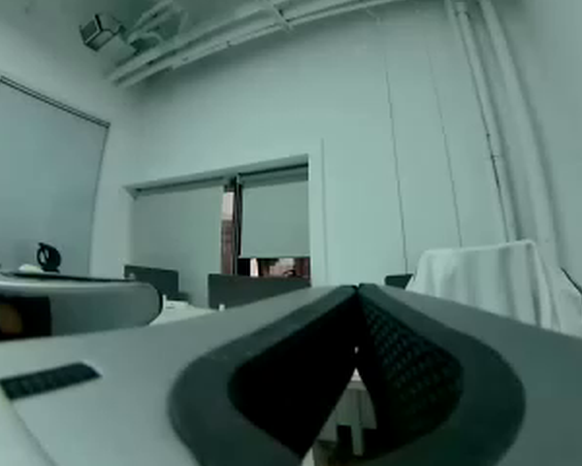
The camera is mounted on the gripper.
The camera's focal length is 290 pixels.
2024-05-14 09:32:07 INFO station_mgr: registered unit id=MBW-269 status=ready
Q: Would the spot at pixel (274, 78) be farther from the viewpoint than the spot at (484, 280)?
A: yes
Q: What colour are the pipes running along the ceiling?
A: White
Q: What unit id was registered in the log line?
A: The registered unit id was MBW-269.
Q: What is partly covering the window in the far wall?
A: Pulled-down roller blinds
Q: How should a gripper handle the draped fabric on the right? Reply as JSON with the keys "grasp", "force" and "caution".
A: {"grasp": "pinch a loose fold near the top edge", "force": "light but firm enough not to slip", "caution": "lift slowly so it doesn't snag on whatever is under it"}
